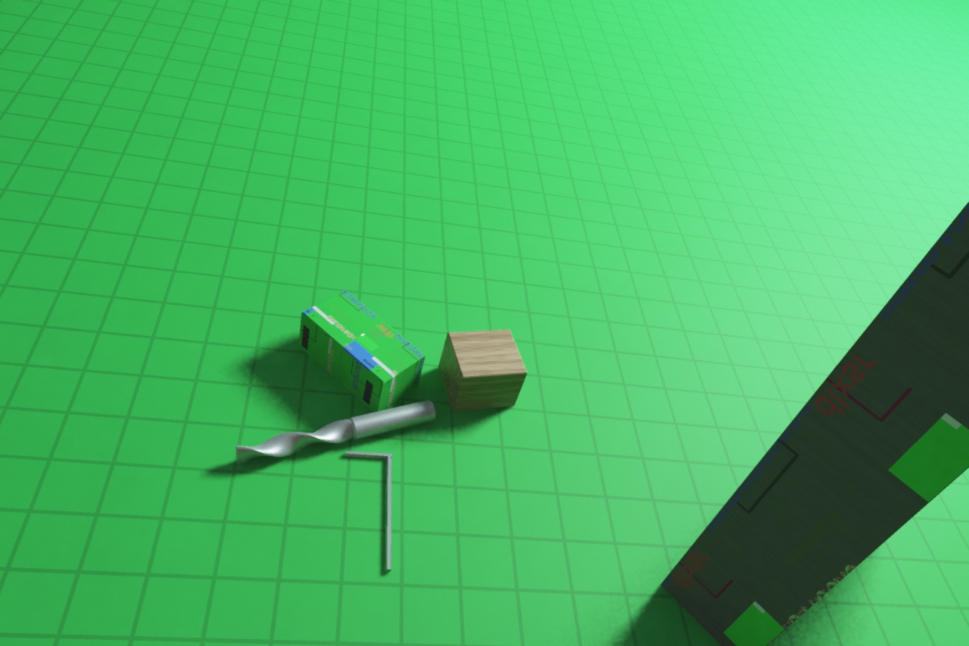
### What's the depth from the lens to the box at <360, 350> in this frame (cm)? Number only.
43.8

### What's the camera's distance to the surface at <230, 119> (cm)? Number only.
61.7

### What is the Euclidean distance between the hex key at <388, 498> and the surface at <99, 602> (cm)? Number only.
13.8

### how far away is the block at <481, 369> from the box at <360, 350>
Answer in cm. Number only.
6.9

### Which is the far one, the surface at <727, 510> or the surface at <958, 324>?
surface at <727, 510>

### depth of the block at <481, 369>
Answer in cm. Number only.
44.6

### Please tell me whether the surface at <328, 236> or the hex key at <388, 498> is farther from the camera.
surface at <328, 236>

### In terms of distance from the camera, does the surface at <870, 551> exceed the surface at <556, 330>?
No.

